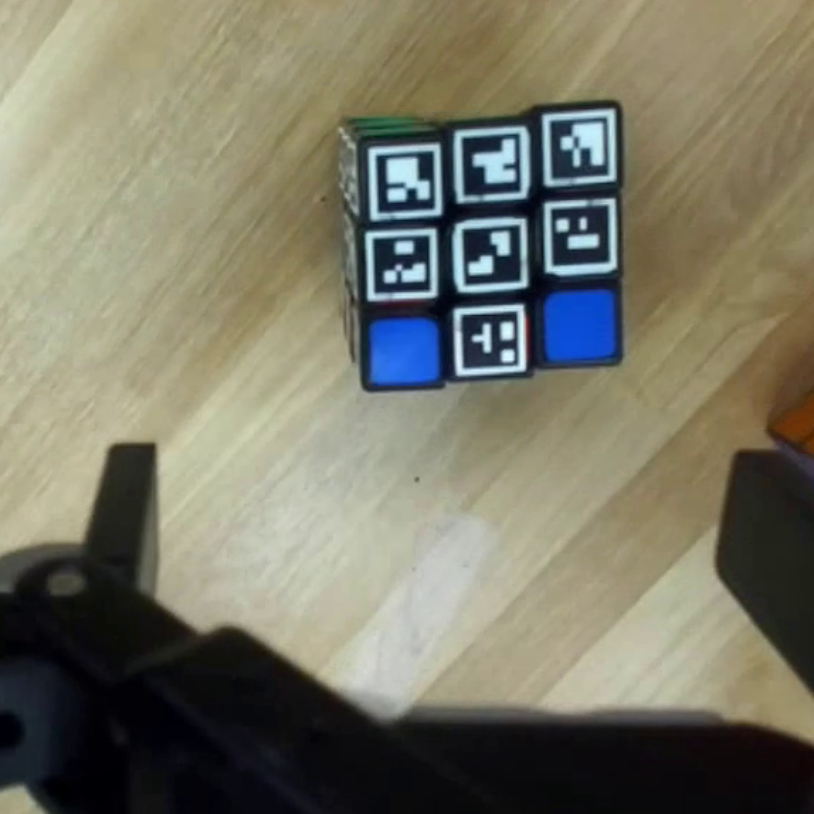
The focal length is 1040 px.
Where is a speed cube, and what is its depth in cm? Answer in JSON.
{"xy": [477, 197], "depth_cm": 21.7}
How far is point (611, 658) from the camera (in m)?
0.294
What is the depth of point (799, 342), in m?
0.275
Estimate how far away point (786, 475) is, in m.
0.145
